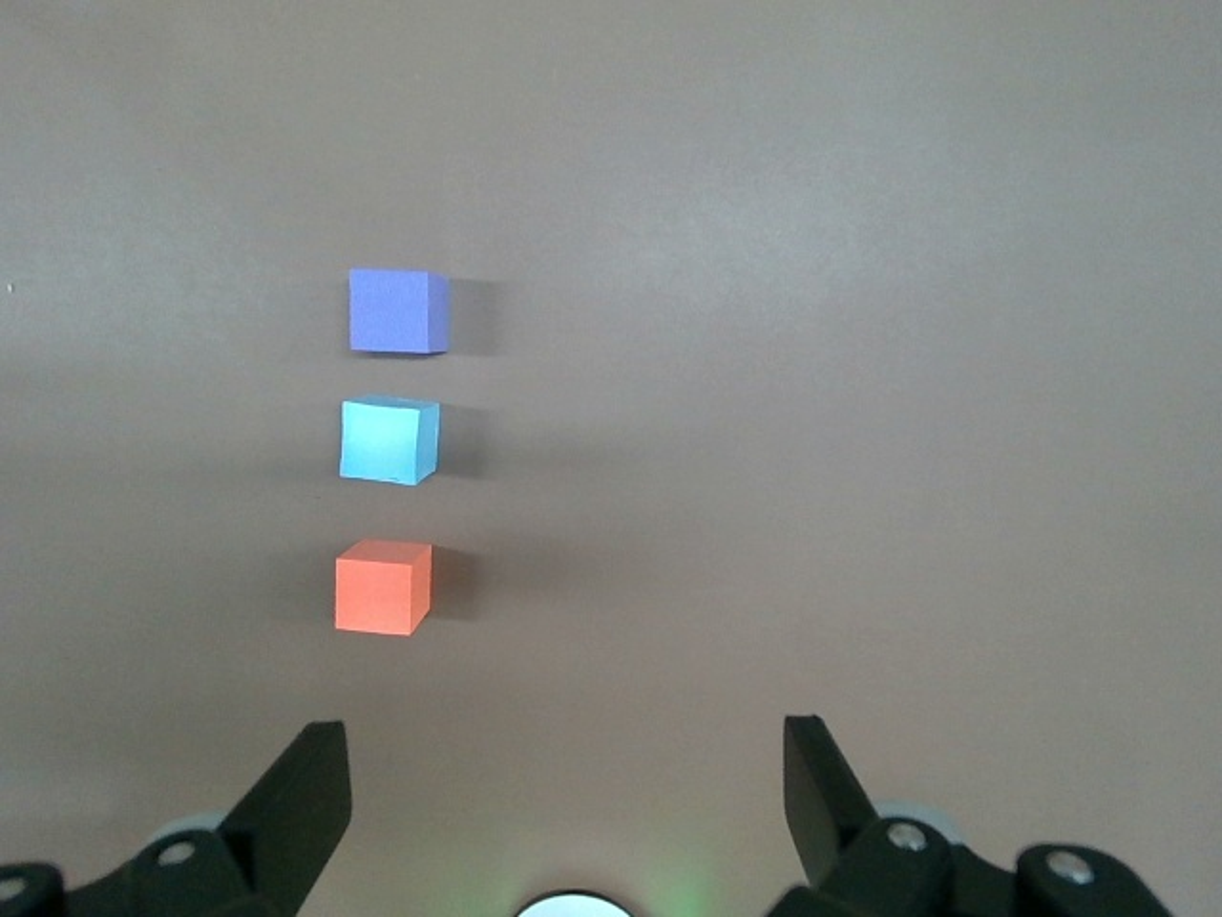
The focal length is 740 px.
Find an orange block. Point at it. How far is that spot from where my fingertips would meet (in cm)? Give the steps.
Where the fingertips would meet: pixel (567, 730), depth: about 16.4 cm
Orange block: pixel (380, 587), depth: about 58.7 cm
Forward = object depth - fingertip depth = 58.7 - 16.4 = 42.3 cm
Right of the fingertips: about -17.6 cm
Down from the fingertips: about 4.1 cm
Straight-line distance = sqrt(forward^2 + right^2 + down^2) = sqrt(42.3^2 + (-17.6)^2 + 4.1^2) = 46.0 cm
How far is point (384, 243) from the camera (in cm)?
59.7
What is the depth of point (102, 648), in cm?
67.2
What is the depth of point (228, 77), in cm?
57.7
